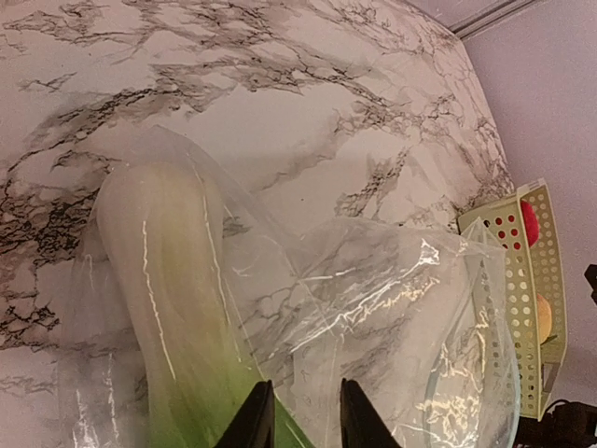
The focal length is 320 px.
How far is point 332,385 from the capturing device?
208 mm

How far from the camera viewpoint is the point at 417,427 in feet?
0.830

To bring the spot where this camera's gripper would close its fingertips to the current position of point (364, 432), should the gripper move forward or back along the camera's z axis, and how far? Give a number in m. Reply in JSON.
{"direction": "back", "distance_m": 0.031}

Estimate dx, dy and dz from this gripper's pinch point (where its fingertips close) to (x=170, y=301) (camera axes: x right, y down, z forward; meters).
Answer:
(-0.070, -0.016, 0.058)

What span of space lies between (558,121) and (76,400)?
2.453 feet

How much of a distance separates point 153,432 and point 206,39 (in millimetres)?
254

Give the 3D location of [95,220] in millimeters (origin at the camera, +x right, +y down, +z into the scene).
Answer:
(-109, -5, 140)

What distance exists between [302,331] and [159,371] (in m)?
0.096

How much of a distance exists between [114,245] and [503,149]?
66.1cm

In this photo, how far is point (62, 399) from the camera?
11.2 cm

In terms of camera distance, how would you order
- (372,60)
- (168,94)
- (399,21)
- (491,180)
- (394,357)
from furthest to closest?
(491,180)
(399,21)
(372,60)
(394,357)
(168,94)

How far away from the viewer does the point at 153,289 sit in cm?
14.7

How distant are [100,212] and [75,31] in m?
0.127

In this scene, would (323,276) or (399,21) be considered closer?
(323,276)

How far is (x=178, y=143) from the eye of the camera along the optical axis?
0.173 metres

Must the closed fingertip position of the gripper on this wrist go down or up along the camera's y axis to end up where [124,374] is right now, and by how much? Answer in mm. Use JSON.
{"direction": "down", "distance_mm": 22}

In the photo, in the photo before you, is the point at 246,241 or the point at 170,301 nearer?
the point at 170,301

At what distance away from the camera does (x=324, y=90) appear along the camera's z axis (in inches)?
9.89

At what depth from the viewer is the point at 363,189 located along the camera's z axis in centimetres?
25.5

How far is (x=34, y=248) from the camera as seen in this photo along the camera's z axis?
0.118m

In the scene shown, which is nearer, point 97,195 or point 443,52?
point 97,195

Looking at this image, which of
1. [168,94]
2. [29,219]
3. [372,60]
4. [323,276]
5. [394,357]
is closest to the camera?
[29,219]

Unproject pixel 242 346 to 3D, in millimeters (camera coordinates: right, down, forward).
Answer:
(-37, 68, 175)

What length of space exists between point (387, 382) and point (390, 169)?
19.0 cm

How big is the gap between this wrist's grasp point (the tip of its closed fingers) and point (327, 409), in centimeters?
13.2

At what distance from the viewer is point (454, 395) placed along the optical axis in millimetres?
295

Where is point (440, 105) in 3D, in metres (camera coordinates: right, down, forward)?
(0.185, -0.169, 0.378)
